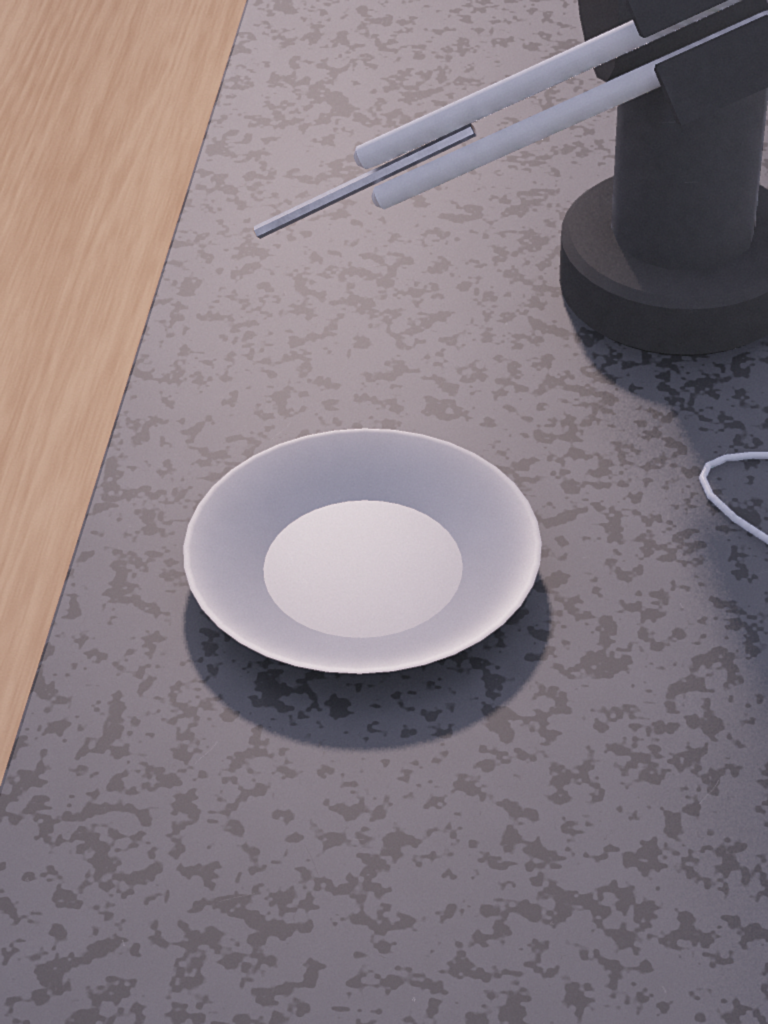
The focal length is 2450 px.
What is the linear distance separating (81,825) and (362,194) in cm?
43.9

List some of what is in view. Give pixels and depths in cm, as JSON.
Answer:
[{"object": "plate", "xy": [362, 550], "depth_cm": 106.7}]

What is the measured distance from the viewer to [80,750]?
3.244ft

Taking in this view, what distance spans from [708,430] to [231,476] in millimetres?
222

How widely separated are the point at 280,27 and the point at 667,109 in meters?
0.360

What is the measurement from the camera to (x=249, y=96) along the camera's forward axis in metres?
1.344

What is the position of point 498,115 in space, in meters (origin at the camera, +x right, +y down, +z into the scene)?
(0.062, -0.214, 1.326)

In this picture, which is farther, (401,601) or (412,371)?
(412,371)

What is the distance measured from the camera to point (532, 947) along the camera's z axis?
0.911 metres

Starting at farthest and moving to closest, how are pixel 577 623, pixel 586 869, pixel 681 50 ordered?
pixel 577 623
pixel 586 869
pixel 681 50

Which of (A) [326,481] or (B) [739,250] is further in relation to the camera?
(B) [739,250]

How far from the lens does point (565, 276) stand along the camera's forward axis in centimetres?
118.8

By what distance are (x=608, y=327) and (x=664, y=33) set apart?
56.2 centimetres

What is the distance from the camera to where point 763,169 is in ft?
4.208

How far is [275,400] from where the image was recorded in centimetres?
115.0

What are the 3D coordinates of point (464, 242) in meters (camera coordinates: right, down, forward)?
(0.041, -0.136, 1.240)

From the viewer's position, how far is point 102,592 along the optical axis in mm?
1056

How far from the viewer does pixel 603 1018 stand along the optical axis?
2.909 feet
